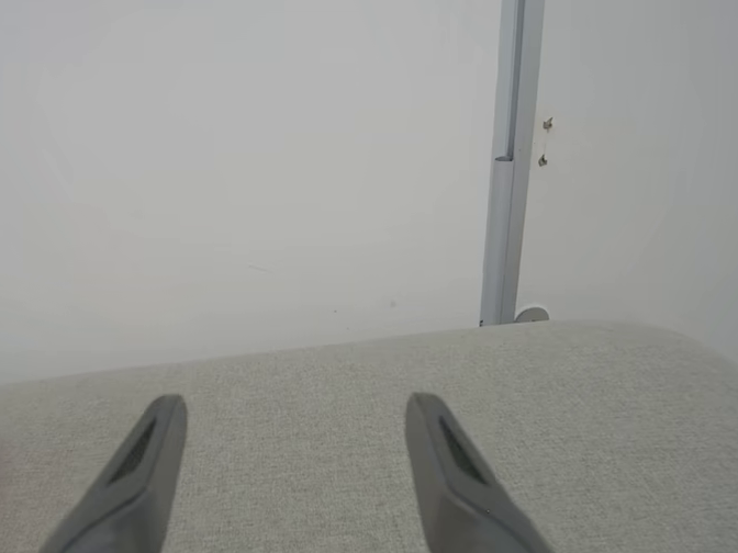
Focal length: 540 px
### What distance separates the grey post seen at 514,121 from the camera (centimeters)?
62.2

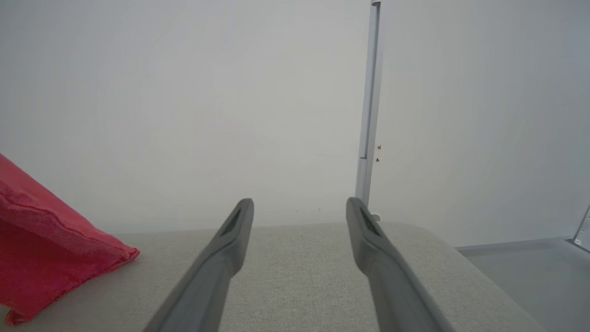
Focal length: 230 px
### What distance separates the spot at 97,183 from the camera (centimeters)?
54.8

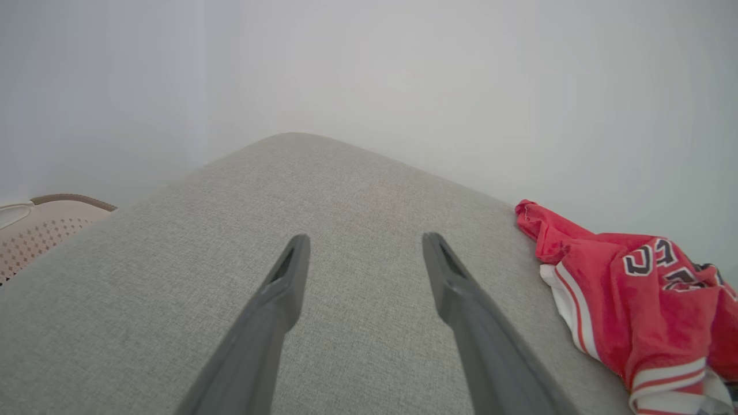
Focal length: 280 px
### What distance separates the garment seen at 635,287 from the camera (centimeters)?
22.6

